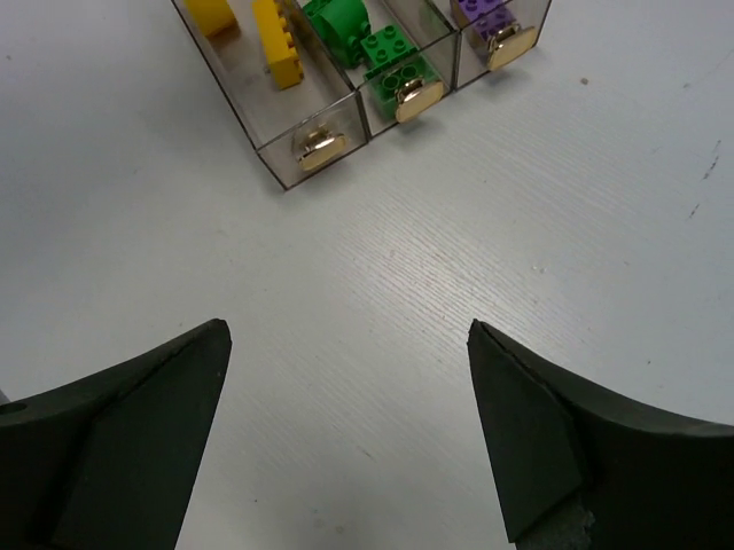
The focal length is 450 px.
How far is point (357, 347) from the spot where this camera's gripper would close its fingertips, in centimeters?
17.8

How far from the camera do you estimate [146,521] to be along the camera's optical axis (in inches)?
3.75

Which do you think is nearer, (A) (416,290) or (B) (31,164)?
(A) (416,290)

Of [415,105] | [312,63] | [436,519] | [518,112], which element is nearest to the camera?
[436,519]

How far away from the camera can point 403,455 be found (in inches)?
11.97

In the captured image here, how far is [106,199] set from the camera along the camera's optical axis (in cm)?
38.1

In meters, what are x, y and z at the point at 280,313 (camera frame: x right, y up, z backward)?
(-0.065, -0.024, -0.338)

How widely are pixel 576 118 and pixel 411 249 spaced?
16.3 centimetres

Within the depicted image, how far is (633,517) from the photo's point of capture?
2.46 inches

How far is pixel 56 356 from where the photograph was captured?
1.163ft

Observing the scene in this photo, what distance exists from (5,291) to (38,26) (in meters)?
0.266

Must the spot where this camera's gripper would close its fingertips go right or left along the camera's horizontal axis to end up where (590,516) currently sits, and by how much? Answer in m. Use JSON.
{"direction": "right", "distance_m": 0.042}

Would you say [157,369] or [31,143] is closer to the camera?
[157,369]

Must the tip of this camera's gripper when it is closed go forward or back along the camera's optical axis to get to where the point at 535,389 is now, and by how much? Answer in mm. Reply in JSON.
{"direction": "back", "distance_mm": 56}

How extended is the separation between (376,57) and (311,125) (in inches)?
3.68

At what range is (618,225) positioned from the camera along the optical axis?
32.0 cm

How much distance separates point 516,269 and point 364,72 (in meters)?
0.206

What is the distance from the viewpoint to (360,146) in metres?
0.358

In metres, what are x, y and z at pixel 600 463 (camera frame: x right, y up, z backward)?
(0.036, -0.028, -0.068)

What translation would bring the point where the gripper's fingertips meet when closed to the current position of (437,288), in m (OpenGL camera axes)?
(0.057, 0.012, -0.178)

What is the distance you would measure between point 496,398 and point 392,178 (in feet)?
0.845

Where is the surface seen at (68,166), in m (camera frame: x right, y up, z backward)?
(-0.266, 0.102, -0.395)

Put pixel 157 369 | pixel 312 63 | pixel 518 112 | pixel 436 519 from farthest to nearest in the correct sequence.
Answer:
1. pixel 312 63
2. pixel 518 112
3. pixel 436 519
4. pixel 157 369

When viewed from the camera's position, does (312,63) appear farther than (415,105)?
Yes

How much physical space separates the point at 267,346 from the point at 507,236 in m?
0.195

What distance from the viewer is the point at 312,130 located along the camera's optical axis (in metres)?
0.308

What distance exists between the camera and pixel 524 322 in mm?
313
